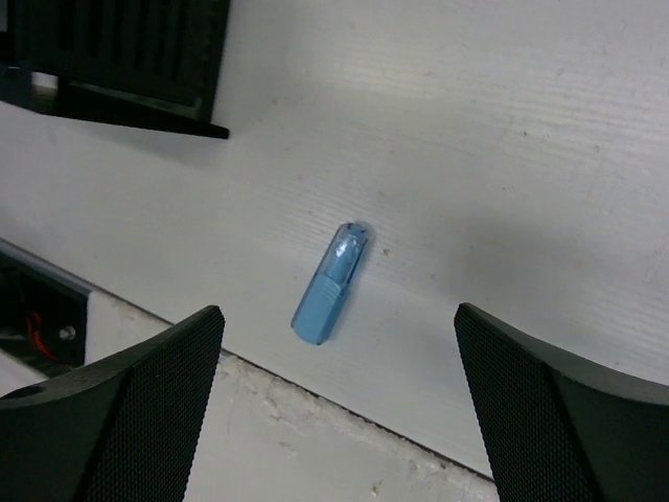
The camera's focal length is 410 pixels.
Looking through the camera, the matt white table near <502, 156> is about 22.1 centimeters away.
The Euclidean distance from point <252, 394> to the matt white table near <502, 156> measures 23.7 centimeters.
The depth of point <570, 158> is 20.8 centimeters.
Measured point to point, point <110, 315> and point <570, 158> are 36.7 centimeters apart.
